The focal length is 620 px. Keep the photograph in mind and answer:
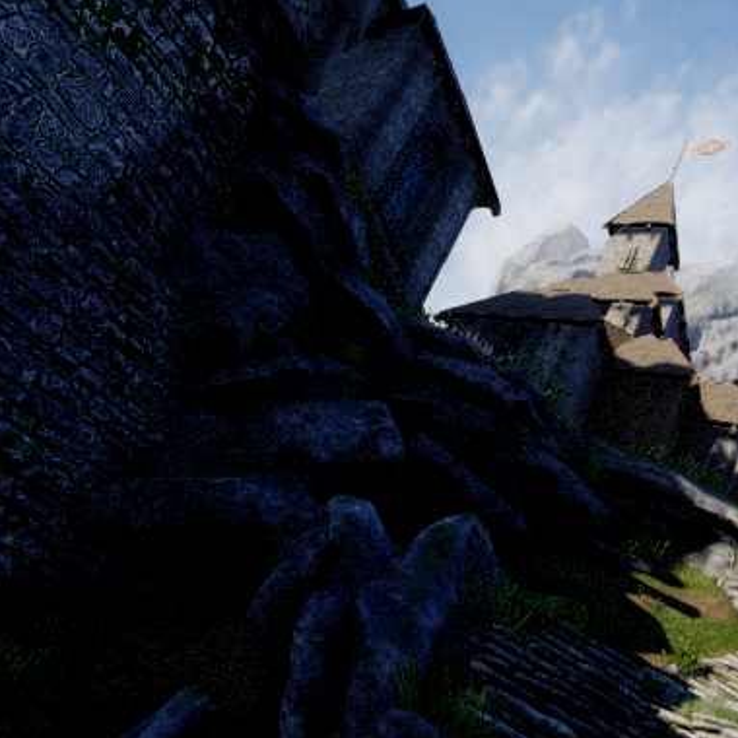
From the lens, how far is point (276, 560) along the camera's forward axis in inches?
499

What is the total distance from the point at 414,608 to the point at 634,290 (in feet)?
96.3

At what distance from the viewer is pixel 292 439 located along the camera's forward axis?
13131 mm

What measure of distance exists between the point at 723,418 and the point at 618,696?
21.9m

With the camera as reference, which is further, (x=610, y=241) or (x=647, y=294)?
(x=610, y=241)

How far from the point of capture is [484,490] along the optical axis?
15.3 meters

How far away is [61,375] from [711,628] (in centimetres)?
1520

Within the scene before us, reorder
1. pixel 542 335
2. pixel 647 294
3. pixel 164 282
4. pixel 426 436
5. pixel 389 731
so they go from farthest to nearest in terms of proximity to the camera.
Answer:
pixel 647 294 → pixel 542 335 → pixel 426 436 → pixel 164 282 → pixel 389 731

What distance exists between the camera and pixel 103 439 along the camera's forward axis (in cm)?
1193

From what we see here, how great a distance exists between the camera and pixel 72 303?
38.2 feet

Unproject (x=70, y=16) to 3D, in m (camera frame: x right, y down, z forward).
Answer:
(-5.45, -6.24, 11.81)

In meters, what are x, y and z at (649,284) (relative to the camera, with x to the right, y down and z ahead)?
(15.31, -4.29, 37.40)

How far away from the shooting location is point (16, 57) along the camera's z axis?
1109 centimetres

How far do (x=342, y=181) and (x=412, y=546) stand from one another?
9.78 m

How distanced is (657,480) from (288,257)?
36.6ft

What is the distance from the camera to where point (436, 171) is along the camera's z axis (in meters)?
21.9

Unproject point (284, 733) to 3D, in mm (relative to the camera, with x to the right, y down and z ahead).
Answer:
(-1085, 4667, 7281)

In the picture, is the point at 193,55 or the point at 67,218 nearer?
the point at 67,218

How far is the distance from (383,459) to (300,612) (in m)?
5.33

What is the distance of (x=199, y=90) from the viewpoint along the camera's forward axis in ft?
46.3

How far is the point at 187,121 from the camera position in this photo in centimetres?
1390

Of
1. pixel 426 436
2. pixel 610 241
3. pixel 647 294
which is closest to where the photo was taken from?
pixel 426 436

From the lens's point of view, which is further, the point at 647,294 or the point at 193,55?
the point at 647,294
